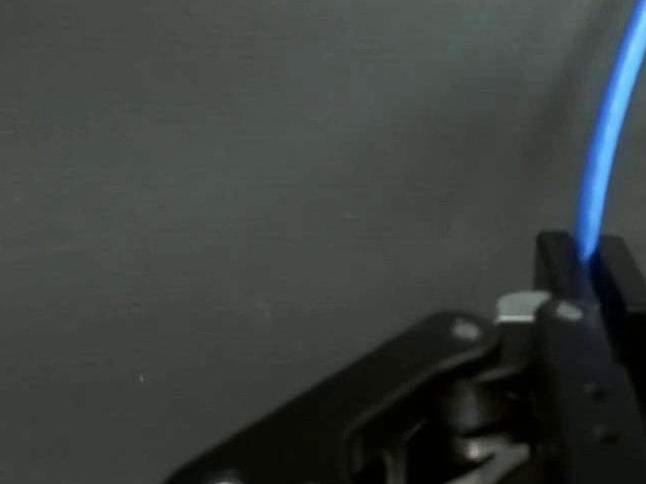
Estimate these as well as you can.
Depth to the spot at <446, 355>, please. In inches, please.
The depth is 4.4 inches.
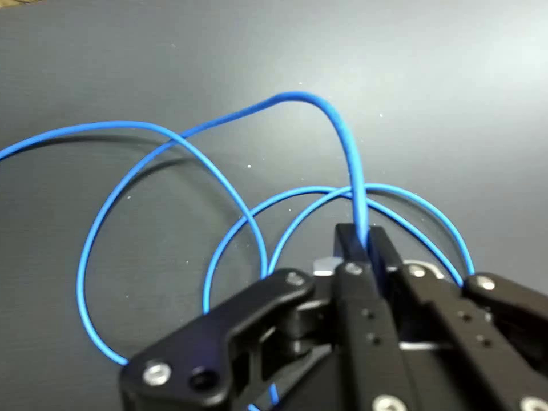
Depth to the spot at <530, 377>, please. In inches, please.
The depth is 3.0 inches.
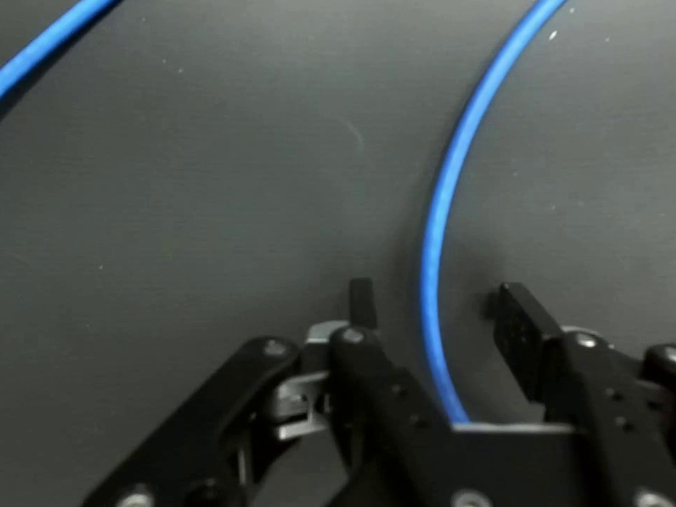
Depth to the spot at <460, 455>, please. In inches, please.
The depth is 3.1 inches.
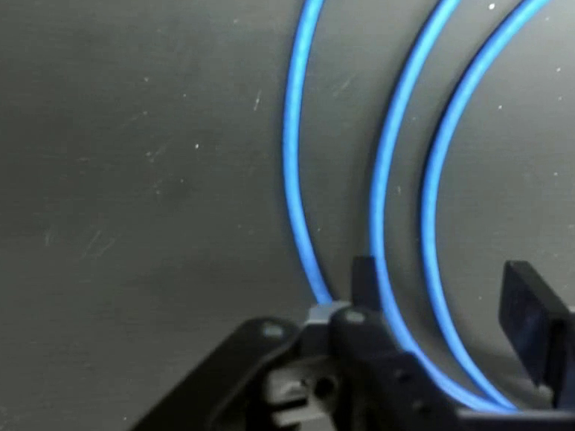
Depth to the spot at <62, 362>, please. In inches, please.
The depth is 9.9 inches.
